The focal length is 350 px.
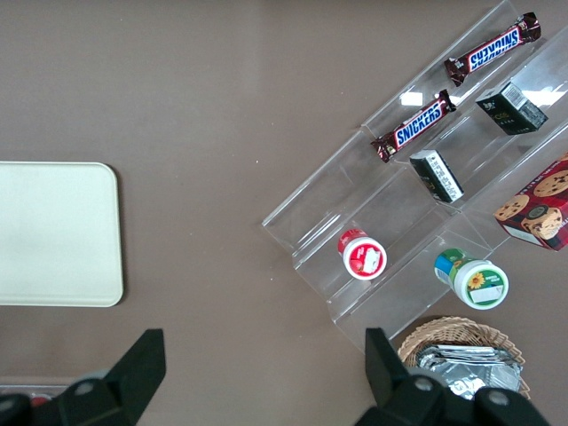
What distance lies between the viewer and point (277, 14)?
22.00 inches

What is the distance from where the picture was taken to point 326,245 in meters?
0.588

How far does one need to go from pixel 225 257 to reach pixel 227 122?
23.3 centimetres

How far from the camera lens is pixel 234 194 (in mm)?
602

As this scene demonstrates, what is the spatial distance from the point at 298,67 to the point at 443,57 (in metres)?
0.227

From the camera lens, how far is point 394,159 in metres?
0.560

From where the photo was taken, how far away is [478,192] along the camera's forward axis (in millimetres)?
548

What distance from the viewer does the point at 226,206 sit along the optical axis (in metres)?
0.605

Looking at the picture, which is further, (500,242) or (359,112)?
(359,112)

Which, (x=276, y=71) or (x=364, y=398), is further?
(x=364, y=398)

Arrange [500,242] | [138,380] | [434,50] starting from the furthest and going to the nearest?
[434,50] → [500,242] → [138,380]

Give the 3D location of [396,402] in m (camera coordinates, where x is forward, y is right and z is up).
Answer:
(0.093, 0.028, -0.051)

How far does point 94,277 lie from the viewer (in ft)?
2.064

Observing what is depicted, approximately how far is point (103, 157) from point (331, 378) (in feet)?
1.839

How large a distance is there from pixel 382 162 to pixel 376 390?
0.498 meters

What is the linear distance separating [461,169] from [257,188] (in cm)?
33.9

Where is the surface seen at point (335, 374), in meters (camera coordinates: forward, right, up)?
(0.647, 0.083, -0.301)

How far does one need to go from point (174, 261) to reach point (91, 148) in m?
0.235

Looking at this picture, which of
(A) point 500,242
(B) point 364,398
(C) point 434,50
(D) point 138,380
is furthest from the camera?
(B) point 364,398

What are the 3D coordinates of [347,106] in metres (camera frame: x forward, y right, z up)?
(0.576, 0.095, 0.171)

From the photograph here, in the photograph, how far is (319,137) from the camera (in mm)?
585

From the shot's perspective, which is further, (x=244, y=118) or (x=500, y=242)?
(x=244, y=118)

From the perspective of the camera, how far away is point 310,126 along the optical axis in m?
0.583
